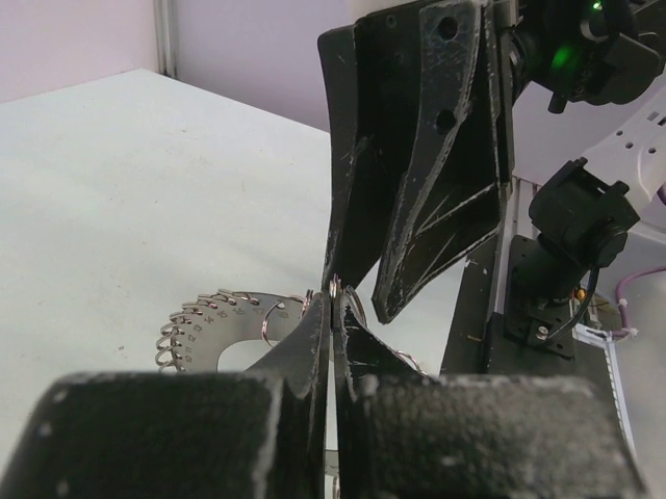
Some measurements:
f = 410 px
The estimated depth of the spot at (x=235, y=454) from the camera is 1.2 inches.
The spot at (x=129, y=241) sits 16.7 inches from the camera.
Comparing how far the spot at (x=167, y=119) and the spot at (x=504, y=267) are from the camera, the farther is the spot at (x=167, y=119).
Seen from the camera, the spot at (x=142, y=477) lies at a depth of 1.2 inches.
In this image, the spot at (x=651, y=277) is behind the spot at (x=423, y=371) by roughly 7.3 inches.
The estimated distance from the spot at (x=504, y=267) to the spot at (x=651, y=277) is 9.1 inches.
